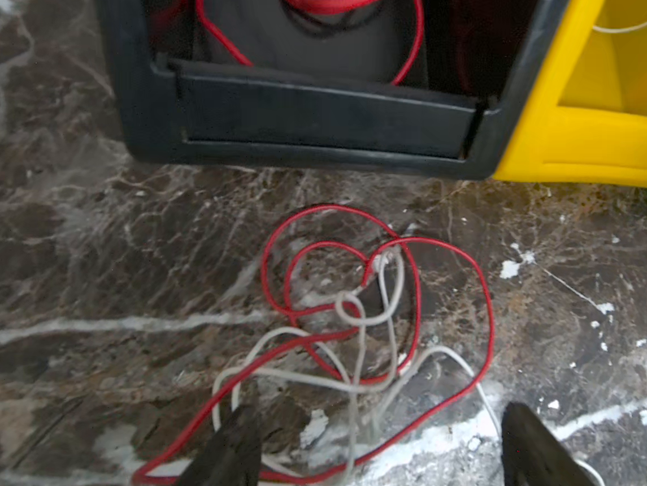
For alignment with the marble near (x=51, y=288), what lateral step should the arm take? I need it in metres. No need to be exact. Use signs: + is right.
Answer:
-0.10
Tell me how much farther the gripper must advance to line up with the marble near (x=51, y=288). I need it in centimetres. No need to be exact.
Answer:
3
